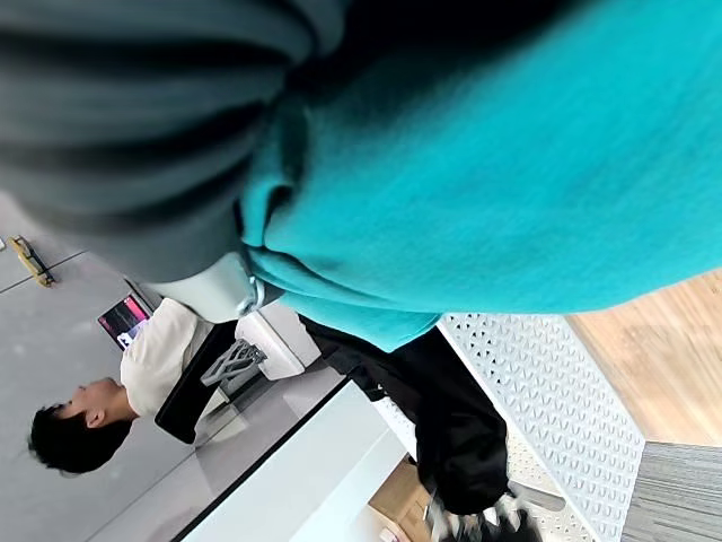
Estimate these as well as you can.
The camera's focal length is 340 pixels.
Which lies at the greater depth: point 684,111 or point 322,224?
point 322,224
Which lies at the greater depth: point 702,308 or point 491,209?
point 702,308
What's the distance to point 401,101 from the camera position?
~56 millimetres
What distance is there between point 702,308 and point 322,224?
~349 millimetres
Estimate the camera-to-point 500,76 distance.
~51 millimetres
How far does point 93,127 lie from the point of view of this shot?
~51 millimetres
